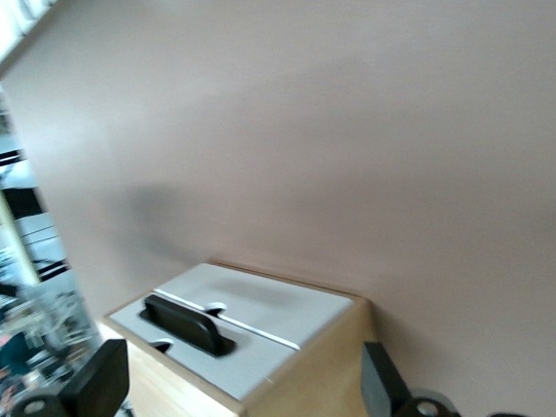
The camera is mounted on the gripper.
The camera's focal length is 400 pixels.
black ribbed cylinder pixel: not found
